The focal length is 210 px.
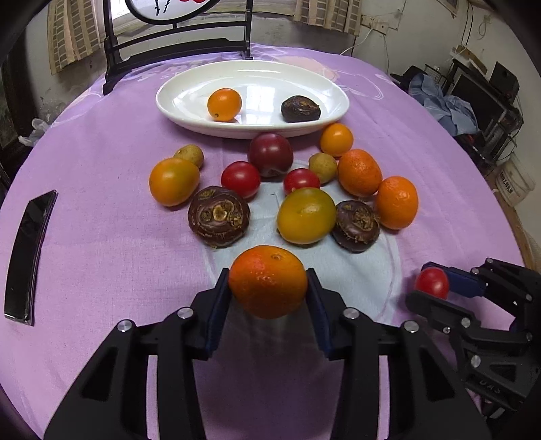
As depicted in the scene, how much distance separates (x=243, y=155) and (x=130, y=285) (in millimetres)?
150

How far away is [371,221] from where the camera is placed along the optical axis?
0.459 feet

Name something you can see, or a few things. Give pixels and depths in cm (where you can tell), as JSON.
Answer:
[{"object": "dark wooden stand", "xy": [176, 51]}, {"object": "black phone", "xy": [30, 250]}, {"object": "white oval plate", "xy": [189, 85], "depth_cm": 25.6}, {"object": "orange mandarin", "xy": [268, 281], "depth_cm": 9.7}, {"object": "small orange fruit", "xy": [224, 104], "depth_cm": 19.0}, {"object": "dark water chestnut", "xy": [300, 108]}]

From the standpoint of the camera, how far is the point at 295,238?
13.3 cm

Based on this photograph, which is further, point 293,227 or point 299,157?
point 299,157

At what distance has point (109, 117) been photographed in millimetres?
227

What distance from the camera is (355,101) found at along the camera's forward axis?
29.7 centimetres

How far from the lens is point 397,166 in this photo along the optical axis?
215mm

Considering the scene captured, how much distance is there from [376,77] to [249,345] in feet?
2.102

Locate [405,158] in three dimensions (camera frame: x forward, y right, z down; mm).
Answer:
(226, 186, -86)

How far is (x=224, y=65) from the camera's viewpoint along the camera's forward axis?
0.926ft

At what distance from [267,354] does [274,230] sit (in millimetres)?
87

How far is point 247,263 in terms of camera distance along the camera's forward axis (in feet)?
0.337

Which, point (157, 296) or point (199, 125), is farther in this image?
point (199, 125)

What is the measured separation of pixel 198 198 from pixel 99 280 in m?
0.103

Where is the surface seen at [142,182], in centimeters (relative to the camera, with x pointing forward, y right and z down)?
(16.6, -11.5, -3.7)

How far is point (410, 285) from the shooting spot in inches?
5.36

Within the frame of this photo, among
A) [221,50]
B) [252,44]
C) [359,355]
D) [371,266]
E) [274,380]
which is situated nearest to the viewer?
[359,355]
